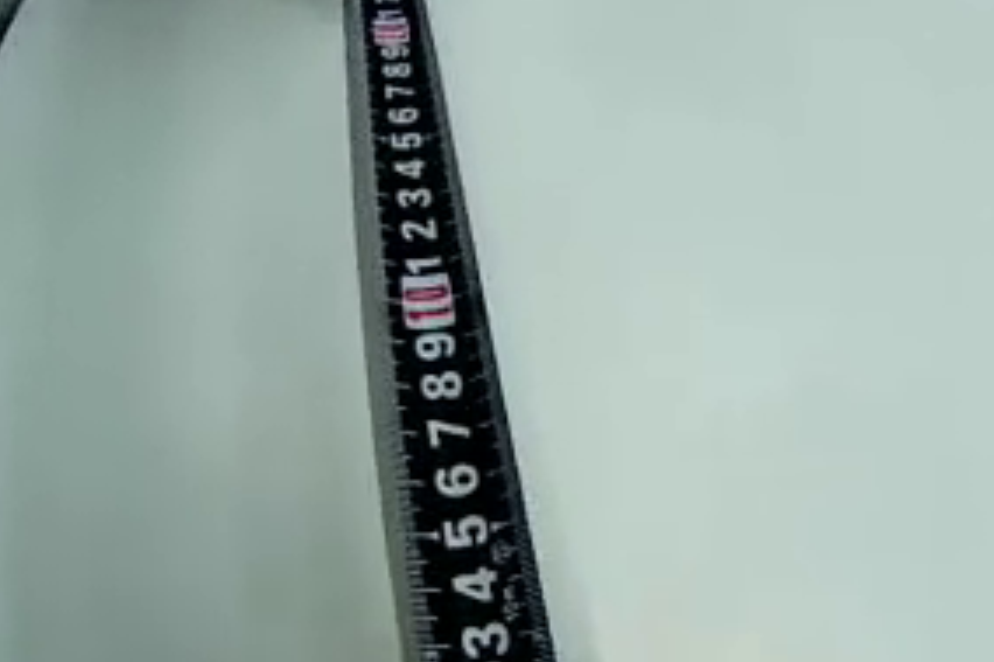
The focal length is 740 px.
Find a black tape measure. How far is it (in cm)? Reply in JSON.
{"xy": [470, 583], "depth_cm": 12.9}
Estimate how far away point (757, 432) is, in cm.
15.1
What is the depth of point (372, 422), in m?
0.15
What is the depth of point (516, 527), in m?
0.13
